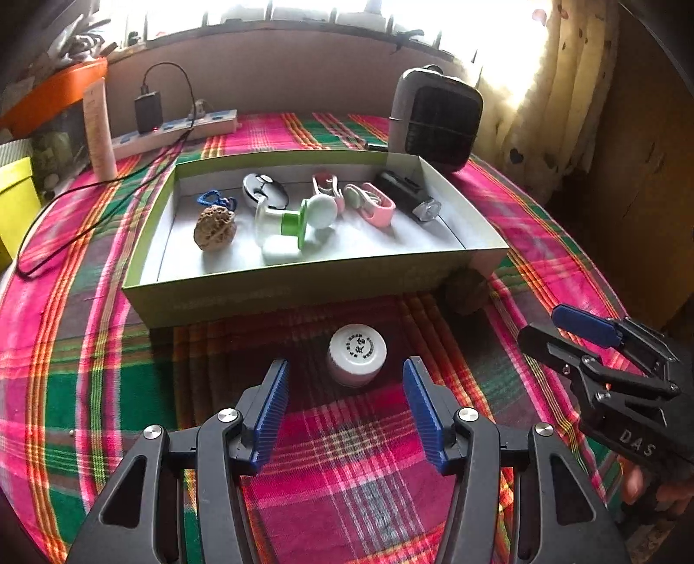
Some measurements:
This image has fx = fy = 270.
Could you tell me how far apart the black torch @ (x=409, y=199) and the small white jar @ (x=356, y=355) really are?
15.6 cm

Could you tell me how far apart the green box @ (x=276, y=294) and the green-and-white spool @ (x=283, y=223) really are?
5.2 cm

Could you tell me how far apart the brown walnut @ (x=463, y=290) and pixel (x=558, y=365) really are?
7.6 cm

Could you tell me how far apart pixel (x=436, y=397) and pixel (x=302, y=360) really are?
7.1 cm

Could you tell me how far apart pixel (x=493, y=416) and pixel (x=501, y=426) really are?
6.5 cm

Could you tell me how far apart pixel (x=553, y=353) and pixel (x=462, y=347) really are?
5.8 cm

